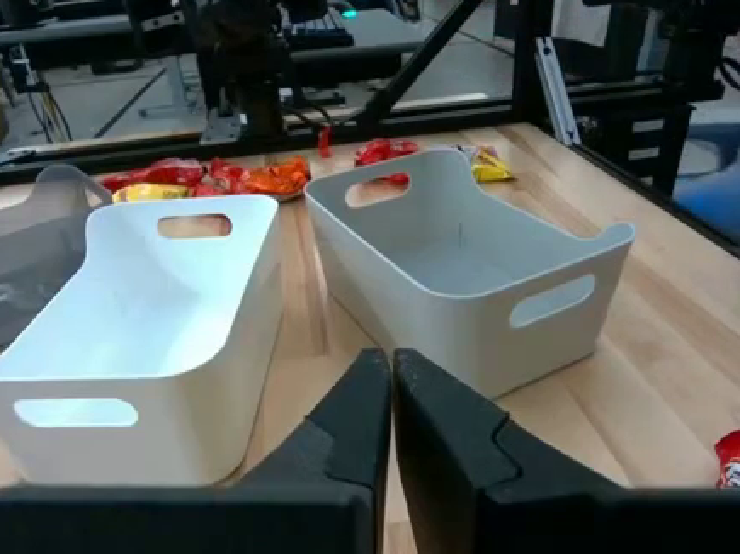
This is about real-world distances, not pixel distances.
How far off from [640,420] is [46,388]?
290 millimetres

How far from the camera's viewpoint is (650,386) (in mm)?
318

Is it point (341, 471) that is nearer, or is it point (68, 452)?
point (341, 471)

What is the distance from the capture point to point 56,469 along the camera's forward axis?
0.869 feet

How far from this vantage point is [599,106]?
770 mm

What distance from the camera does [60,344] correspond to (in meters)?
0.330

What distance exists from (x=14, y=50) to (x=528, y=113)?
0.914 m

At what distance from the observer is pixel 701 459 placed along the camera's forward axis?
27.4 centimetres

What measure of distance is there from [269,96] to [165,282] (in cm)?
37.3

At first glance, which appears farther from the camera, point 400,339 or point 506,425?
point 400,339

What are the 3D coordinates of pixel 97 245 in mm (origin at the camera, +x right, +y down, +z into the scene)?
(-195, -22, 382)

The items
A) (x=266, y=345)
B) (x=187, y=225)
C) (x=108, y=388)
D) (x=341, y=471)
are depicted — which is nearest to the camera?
(x=341, y=471)

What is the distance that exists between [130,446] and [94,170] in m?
0.557

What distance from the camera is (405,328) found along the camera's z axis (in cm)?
30.8

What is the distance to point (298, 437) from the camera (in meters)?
0.069

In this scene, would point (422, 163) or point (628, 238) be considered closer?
point (628, 238)

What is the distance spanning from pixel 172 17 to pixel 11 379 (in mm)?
419

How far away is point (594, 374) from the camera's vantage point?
1.079 feet

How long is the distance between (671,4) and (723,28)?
0.080 m

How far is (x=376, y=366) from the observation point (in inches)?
3.78

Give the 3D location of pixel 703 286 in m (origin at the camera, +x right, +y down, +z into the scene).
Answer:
(0.234, 0.007, 0.399)

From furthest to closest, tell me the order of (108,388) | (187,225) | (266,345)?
(187,225) → (266,345) → (108,388)

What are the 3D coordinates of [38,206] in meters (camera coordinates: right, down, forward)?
(-0.301, -0.064, 0.481)
